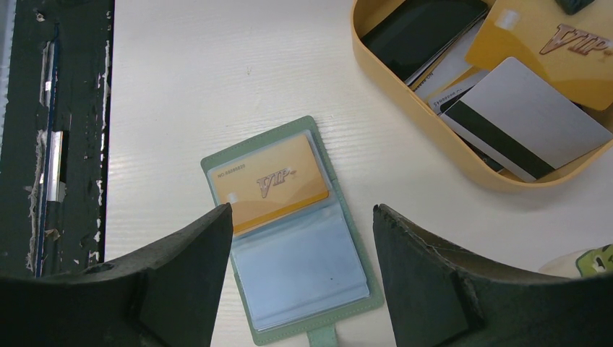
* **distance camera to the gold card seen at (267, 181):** 25.2 cm
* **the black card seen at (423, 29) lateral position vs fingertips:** 9.4 cm right
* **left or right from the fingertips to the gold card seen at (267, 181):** left
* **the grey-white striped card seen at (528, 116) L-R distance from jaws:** 15.6 cm right
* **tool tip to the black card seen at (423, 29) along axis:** 16.0 cm
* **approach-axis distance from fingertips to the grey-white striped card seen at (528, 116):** 8.6 cm
